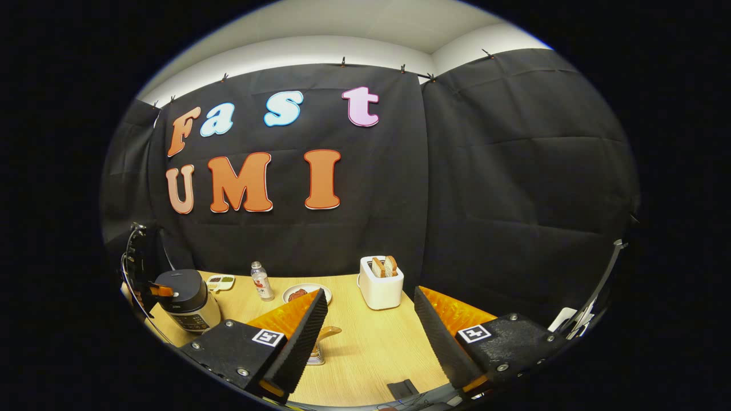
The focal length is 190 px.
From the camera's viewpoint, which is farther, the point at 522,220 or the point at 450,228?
the point at 450,228

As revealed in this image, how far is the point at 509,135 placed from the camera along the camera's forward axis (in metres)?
0.513

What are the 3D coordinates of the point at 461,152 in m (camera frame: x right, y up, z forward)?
(0.442, 0.304, 0.743)

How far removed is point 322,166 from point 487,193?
0.737 m

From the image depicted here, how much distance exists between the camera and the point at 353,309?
1.829 ft

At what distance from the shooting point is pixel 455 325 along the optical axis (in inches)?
3.13

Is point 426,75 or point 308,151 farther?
point 426,75

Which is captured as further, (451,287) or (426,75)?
(426,75)

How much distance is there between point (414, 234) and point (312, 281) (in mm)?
602

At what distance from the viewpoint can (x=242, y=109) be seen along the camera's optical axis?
2.066ft

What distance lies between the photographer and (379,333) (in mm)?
422

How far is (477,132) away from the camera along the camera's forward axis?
2.127 feet

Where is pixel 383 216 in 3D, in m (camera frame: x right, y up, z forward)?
(0.076, -0.045, 0.904)

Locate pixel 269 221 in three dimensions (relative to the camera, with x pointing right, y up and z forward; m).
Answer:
(-0.468, -0.070, 0.770)

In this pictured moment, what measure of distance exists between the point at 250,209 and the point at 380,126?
0.788 m

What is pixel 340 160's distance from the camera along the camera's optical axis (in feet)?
2.656

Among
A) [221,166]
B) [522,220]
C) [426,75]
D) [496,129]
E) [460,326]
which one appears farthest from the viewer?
[426,75]

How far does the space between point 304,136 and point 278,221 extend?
464 millimetres

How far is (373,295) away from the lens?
0.542 meters

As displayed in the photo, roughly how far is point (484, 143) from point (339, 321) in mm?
965

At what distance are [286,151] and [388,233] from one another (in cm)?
67.5

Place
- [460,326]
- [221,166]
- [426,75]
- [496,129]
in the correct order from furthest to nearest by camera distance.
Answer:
[426,75]
[221,166]
[496,129]
[460,326]

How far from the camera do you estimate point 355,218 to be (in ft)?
2.858
